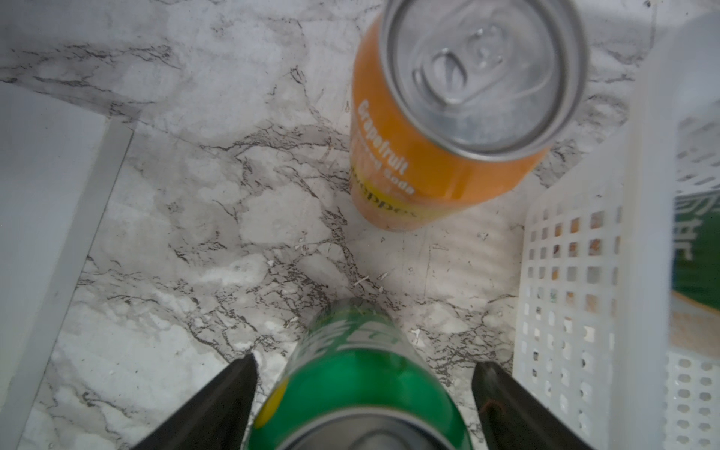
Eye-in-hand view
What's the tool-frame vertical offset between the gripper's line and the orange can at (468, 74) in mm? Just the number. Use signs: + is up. 92
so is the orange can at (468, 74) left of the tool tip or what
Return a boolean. False
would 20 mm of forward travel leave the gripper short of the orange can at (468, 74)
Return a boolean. False
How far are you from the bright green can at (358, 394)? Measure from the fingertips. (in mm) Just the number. 40
